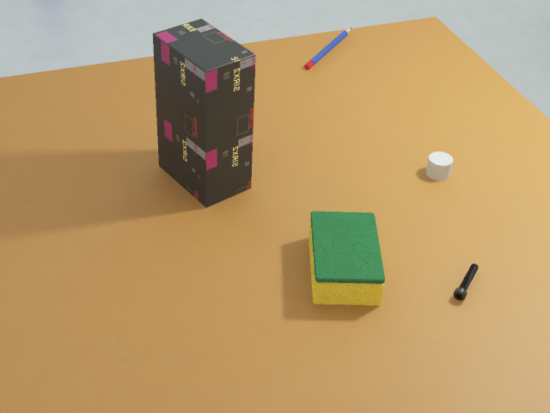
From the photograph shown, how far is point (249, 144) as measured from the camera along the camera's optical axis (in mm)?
945

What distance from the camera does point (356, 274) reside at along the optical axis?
0.830m

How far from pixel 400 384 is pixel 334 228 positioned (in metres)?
0.180

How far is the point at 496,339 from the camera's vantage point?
821 mm

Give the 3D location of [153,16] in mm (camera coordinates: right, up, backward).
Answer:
(-381, 593, -2746)

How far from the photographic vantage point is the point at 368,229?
0.883 m

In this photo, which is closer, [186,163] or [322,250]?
[322,250]

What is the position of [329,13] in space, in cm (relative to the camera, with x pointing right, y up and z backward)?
(17.5, 62.0, -282.0)

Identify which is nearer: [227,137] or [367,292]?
[367,292]

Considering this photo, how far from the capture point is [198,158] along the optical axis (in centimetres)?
92.7

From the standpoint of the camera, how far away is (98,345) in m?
0.793

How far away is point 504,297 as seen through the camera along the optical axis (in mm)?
866

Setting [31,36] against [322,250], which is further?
[31,36]

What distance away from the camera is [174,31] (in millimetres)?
910

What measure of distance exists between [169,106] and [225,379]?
1.030 feet

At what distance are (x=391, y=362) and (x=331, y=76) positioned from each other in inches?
20.05

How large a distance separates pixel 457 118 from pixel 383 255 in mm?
295
